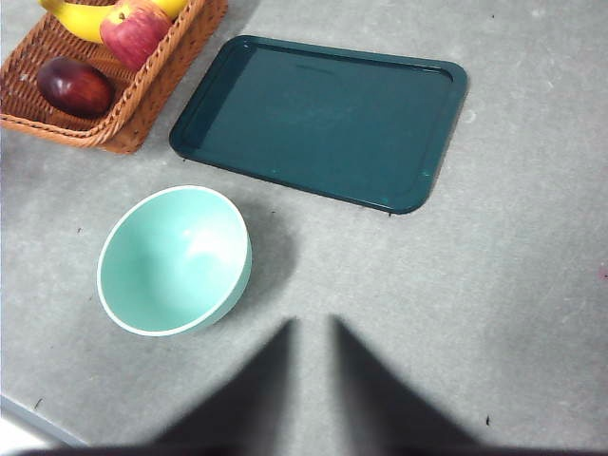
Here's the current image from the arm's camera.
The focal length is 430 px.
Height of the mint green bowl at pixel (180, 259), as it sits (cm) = 4.7
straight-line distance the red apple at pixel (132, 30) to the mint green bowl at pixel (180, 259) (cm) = 23.5
